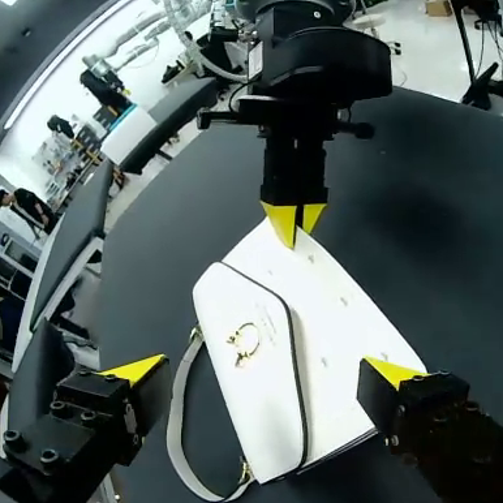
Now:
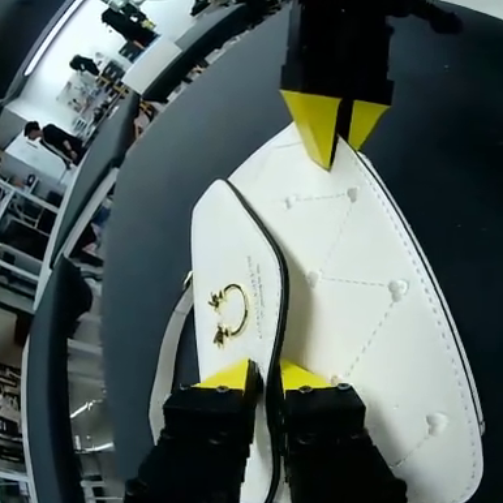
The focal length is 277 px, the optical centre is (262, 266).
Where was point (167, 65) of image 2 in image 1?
[143, 138]
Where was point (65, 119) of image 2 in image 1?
[39, 180]
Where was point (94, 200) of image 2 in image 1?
[75, 266]
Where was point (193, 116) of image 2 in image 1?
[175, 196]
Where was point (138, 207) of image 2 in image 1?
[129, 277]
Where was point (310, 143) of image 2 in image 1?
[280, 234]
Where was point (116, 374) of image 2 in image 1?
hidden
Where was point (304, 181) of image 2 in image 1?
[274, 258]
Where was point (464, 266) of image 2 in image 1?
[388, 301]
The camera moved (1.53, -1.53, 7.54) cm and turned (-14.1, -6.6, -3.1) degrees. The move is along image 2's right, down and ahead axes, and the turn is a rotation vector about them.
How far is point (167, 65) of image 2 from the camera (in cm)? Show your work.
Same point in image 1: (143, 138)
Lens distortion: too large to triangulate
Depth ≈ 108.6 cm
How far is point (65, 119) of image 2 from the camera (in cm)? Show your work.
Same point in image 1: (39, 180)
Lens distortion: too large to triangulate
Depth ≈ 392.2 cm
